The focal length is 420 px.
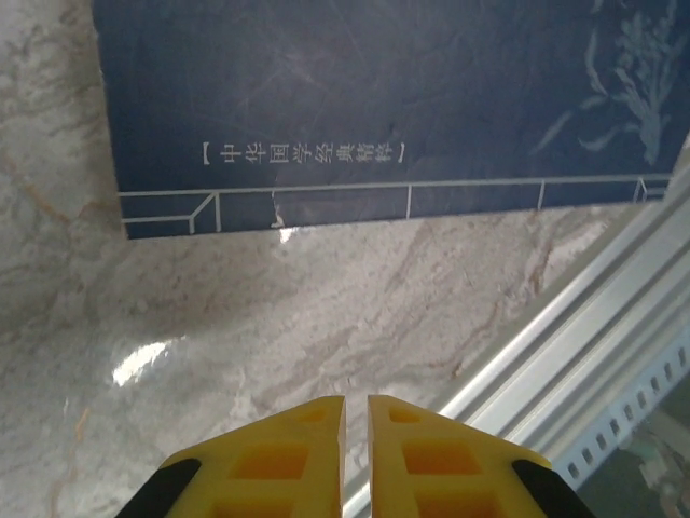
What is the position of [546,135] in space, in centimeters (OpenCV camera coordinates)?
(5.5, -3.5, 11.9)

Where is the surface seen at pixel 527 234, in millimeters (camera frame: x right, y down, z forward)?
(63, -9, 150)

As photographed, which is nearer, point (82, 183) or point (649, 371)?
point (82, 183)

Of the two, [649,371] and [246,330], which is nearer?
[246,330]

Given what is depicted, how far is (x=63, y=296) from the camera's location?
0.094 m

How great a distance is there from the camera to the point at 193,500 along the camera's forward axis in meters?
0.055

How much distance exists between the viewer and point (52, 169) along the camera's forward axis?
0.085 m

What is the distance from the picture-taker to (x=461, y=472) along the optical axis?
0.069 m

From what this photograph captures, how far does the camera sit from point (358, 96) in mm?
94

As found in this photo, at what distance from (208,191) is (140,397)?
60 mm

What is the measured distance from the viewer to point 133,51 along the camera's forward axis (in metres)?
0.077

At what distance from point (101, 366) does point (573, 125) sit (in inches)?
5.66

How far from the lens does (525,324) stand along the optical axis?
166 millimetres

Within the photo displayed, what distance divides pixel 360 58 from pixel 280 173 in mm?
30

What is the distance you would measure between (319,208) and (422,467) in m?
0.059

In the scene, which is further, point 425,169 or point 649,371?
point 649,371

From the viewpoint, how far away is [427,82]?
0.099 meters

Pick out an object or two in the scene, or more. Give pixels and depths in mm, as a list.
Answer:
- blue book [377,108]: 96 mm
